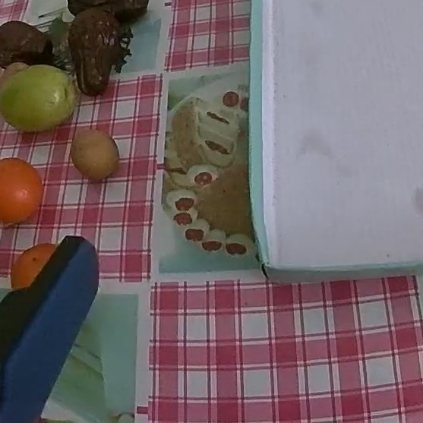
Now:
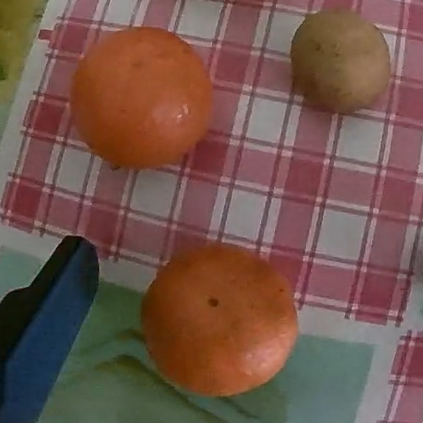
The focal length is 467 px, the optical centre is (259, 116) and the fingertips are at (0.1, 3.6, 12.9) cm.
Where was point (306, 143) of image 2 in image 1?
[90, 200]
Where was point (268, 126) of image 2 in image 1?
[73, 196]
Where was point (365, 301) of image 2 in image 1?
[128, 270]
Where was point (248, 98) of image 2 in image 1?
[63, 186]
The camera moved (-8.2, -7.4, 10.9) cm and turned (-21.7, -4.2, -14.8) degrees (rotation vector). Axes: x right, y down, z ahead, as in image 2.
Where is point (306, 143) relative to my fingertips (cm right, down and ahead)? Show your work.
In image 1: (90, 200)
Lens distortion: too large to triangulate
Depth by eye ~ 12.6 cm
Right of the camera = (x - centre x) * depth / focal length = (306 - 259) * 12.6 / 467 = 1.3 cm
Down from the camera = (y - centre y) * depth / focal length = (143 - 116) * 12.6 / 467 = 0.7 cm
Offset = (right, down, depth) - fingertips = (1.3, 0.7, 12.6) - (0.1, 3.6, 12.9) = (1.2, -2.9, -0.3) cm
Between the fingers? no
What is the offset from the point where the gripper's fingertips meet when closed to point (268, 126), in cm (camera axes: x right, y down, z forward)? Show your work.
In image 1: (73, 196)
Lens distortion: significant, but it mostly cancels in the depth
Without the rotation = (73, 196) rotated by (21.7, 4.2, 14.8) degrees = (116, -27)
Shift in y = -27 - 126 = -153 px
Pixels from centre = -27 - 116 = -143 px
Depth = (focal length * move down - pixels from centre * move ahead) / shift = (467 * (-7.4) - (-143) * 10.9) / (-153) = (-3455.8 - (-1558.7)) / (-153) = -1897.1 / (-153) = 12.4 cm
Right of the camera = (x - centre x) * depth / focal length = (268 - 259) * 12.4 / 467 = 0.2 cm
Down from the camera = (y - centre y) * depth / focal length = (126 - 116) * 12.4 / 467 = 0.3 cm
Offset = (right, down, depth) - fingertips = (0.2, 0.3, 12.4) - (0.1, 3.6, 12.9) = (0.1, -3.3, -0.5) cm
Between the fingers? no
